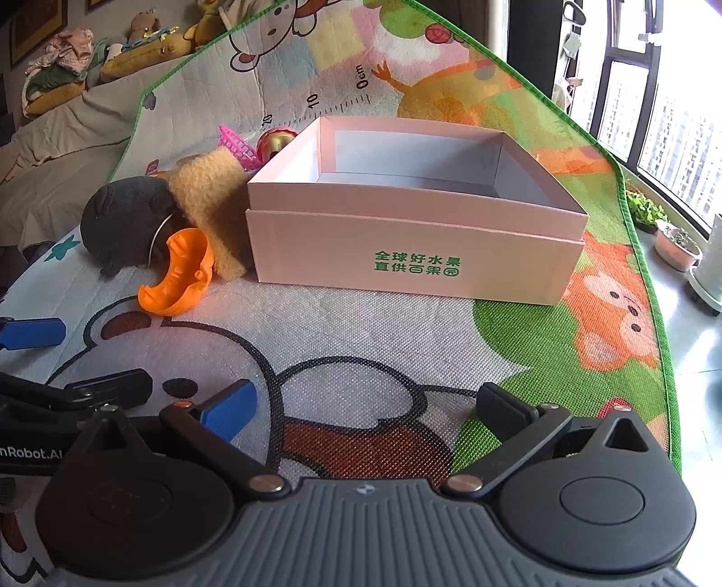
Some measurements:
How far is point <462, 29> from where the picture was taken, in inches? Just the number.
27.4
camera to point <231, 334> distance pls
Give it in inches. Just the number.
7.1
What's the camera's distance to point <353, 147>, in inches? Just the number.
13.2
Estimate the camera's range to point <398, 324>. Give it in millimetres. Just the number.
189
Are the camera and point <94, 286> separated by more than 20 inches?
no
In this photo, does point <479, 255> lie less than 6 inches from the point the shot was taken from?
no
